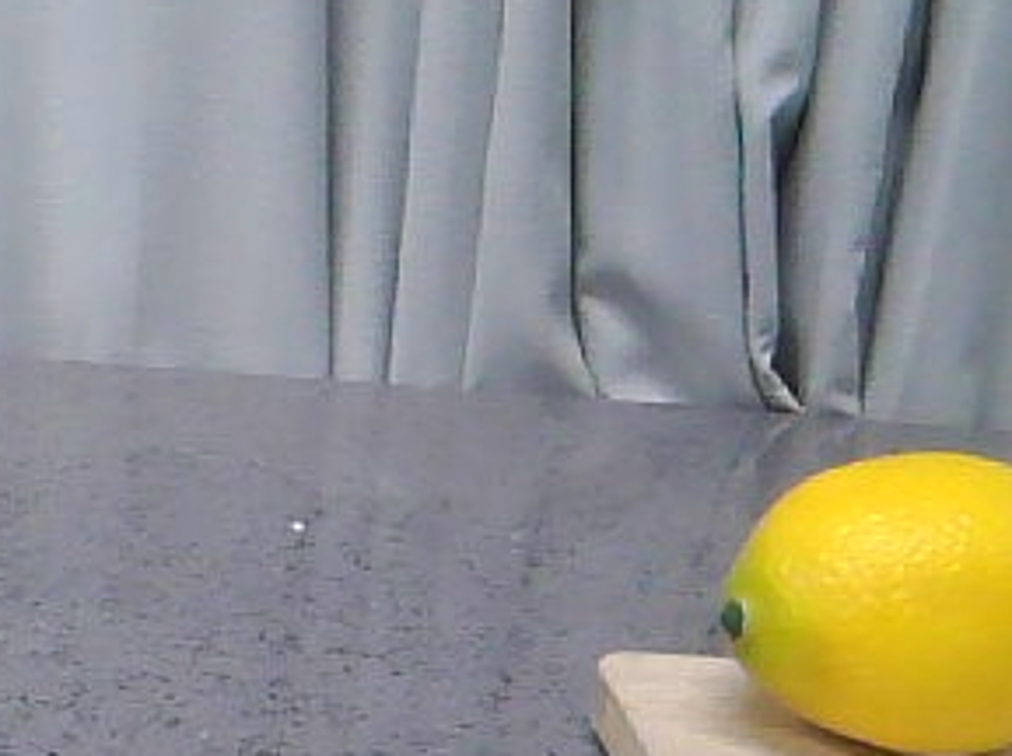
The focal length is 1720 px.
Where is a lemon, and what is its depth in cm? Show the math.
Location: (929, 600)
Edges: (879, 743), (974, 457)
Span in pixels = √((974 - 879)² + (743 - 457)²) = 301 px
Actual span ≈ 6.6 cm
Distance = focal length · actual span / span in pixels = 1720 · 6.6 / 301 = 37.7 cm
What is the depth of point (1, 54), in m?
0.73
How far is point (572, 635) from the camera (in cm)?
48.5
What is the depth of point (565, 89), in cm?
72.0
